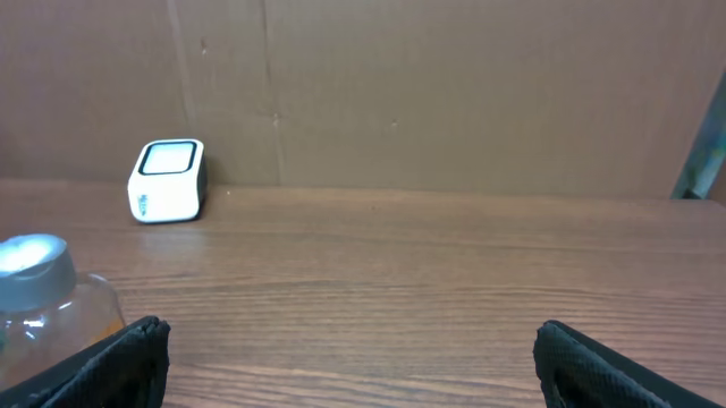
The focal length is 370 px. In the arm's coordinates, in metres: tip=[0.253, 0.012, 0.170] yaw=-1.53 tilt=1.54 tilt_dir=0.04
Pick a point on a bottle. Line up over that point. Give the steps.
Bottle: pixel (59, 302)
Going straight down, the gripper lands: below the picture
Gap right in the picture ≈ -0.144 m
Gap up in the picture ≈ 0.064 m
Picture right, in the arm's axes = (cos(yaw), sin(yaw)) = (cos(-1.53), sin(-1.53)) = (0.041, -0.999)
Picture up, in the arm's axes = (-sin(yaw), cos(yaw)) = (0.999, 0.041)
Move = gap right × picture right + gap up × picture up = -0.144 × (0.041, -0.999) + 0.064 × (0.999, 0.041) = (0.058, 0.146) m
New position = tip + move = (0.253, 0.012) + (0.058, 0.146) = (0.311, 0.158) m
Distance to move = √(0.058² + 0.146²) = 0.157 m
Lined up before moving (within 0.02 m)? 0.157 ≥ 0.02, so no
